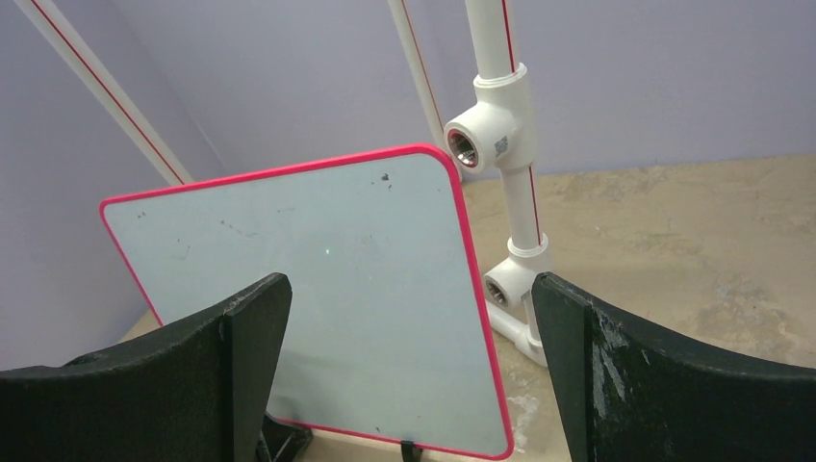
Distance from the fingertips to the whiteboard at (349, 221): 18 cm.
